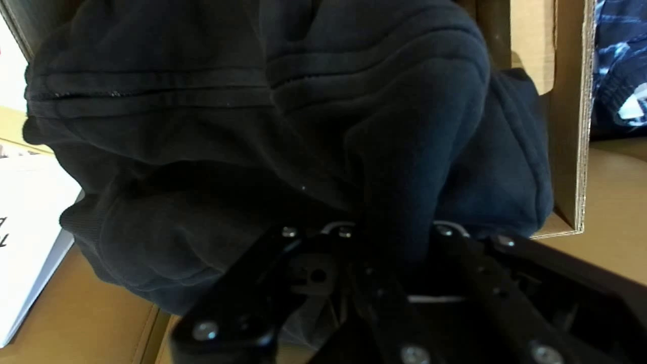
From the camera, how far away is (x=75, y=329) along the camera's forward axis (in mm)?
355

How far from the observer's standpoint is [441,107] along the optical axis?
4.76 inches

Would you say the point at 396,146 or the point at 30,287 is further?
the point at 30,287

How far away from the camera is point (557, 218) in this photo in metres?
0.31

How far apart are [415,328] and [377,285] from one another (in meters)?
0.02

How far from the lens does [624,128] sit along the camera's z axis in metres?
0.55

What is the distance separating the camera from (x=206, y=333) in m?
0.08

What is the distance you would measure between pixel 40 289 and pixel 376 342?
44.7cm

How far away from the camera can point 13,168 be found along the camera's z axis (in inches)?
21.71

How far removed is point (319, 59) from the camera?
13.7 cm

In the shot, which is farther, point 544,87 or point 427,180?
point 544,87

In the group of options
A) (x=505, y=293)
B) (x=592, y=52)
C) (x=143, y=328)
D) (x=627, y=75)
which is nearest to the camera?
(x=505, y=293)

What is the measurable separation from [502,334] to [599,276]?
51 mm

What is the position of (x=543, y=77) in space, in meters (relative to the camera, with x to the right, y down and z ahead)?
(0.176, -0.086, 0.300)

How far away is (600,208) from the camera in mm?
416

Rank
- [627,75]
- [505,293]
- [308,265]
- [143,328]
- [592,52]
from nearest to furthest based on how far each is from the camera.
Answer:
[505,293] < [308,265] < [592,52] < [143,328] < [627,75]

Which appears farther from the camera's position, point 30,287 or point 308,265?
point 30,287

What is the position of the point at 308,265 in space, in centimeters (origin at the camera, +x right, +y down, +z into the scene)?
(-0.6, 2.7, 12.1)

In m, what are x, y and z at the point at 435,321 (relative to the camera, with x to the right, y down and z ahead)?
(0.027, 0.034, 0.092)

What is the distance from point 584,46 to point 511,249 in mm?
209

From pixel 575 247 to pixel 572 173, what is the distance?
0.414ft

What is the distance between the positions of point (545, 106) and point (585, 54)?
0.07 m

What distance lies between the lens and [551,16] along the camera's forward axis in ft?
0.93
